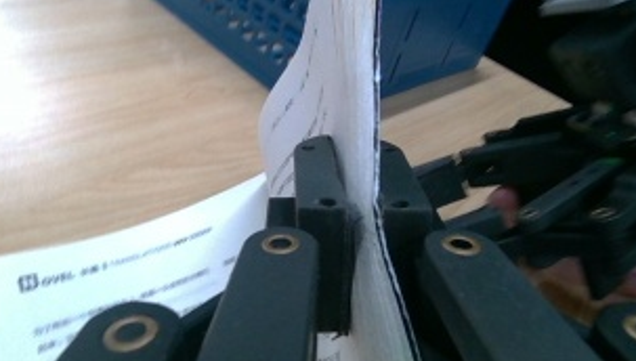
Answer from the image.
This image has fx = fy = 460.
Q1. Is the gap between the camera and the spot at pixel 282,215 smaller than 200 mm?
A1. yes

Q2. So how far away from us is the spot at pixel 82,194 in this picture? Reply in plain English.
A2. The camera is separated from the spot at pixel 82,194 by 219 mm.

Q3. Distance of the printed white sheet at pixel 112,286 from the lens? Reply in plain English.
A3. The camera is separated from the printed white sheet at pixel 112,286 by 185 mm.

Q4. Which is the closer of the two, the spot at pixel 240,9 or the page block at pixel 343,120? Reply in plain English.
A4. From the camera's viewpoint, the closer of the spot at pixel 240,9 and the page block at pixel 343,120 is the page block at pixel 343,120.

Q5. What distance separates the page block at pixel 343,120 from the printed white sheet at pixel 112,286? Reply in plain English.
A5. The page block at pixel 343,120 and the printed white sheet at pixel 112,286 sit about 135 mm from each other.

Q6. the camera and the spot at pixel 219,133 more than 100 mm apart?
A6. yes

